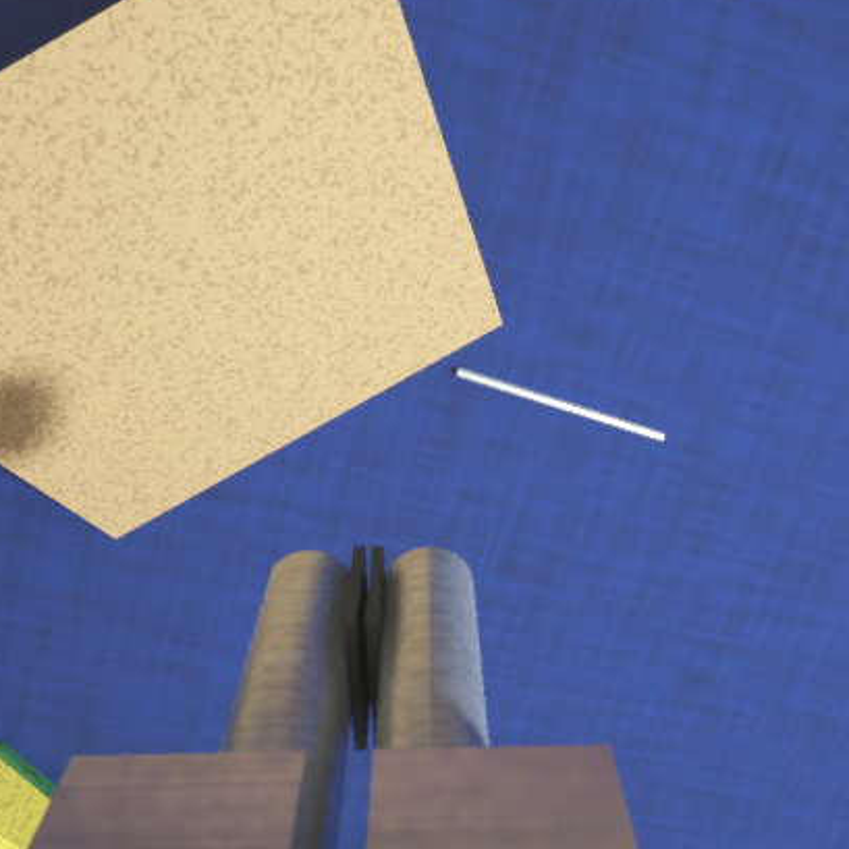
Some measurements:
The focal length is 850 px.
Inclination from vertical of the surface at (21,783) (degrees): 2
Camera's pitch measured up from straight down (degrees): 15
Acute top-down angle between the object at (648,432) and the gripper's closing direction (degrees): 20
